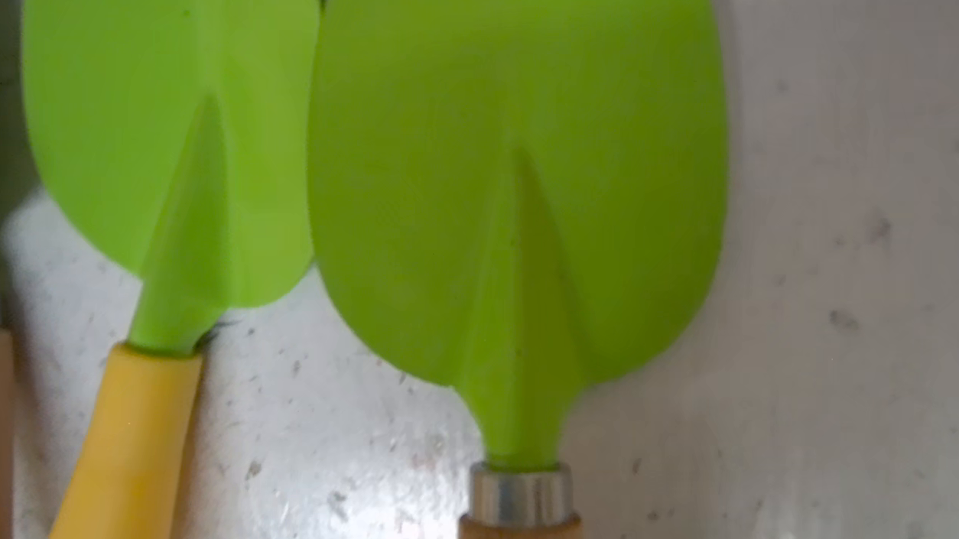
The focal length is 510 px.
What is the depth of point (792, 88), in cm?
9.0
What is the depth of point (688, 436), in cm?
10.3
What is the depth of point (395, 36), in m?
0.086
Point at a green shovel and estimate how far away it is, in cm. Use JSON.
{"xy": [520, 136], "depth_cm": 8.8}
